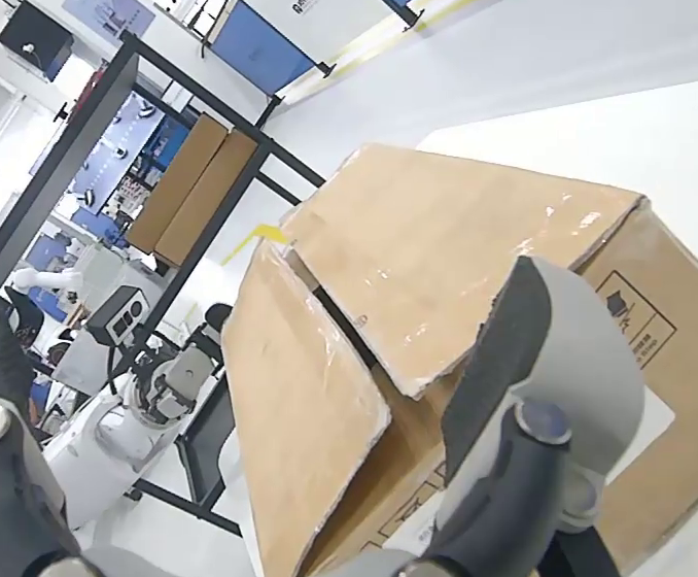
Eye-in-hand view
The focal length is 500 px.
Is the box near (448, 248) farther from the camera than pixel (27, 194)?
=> no
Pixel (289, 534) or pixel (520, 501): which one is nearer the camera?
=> Looking at pixel (289, 534) and pixel (520, 501), the camera sits closer to pixel (520, 501).
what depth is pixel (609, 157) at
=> Looking through the camera, pixel (609, 157) is about 462mm away.
